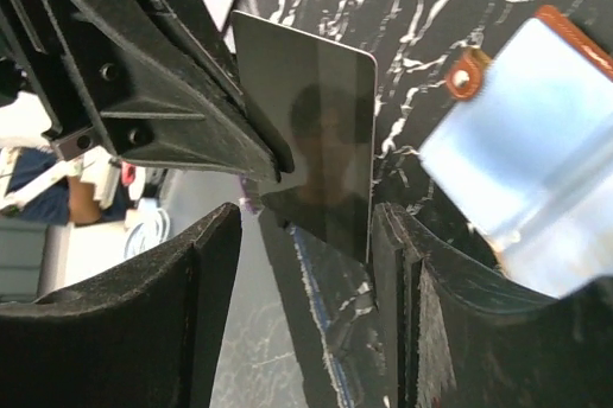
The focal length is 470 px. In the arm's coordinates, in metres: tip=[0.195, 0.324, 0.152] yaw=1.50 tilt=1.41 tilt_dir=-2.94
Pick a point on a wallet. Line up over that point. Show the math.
Wallet: at (580, 177)
Spot straight below the gripper: (355, 218)
Gap right in the picture ≈ 0.022 m
Gap up in the picture ≈ 0.027 m
Picture right, in the arm's axes = (cos(yaw), sin(yaw)) = (cos(1.50), sin(1.50)) = (0.071, 0.997)
Picture up, in the arm's axes = (-sin(yaw), cos(yaw)) = (-0.997, 0.071)
Move = gap right · picture right + gap up · picture up = 0.022 · (0.071, 0.997) + 0.027 · (-0.997, 0.071) = (-0.025, 0.024) m
Goal = tip + move = (0.195, 0.324) + (-0.025, 0.024) = (0.170, 0.348) m
Length of the move = √((-0.025)² + 0.024²) = 0.035 m
Lined up to begin with (within 0.02 m)? 0.035 ≥ 0.02, so no
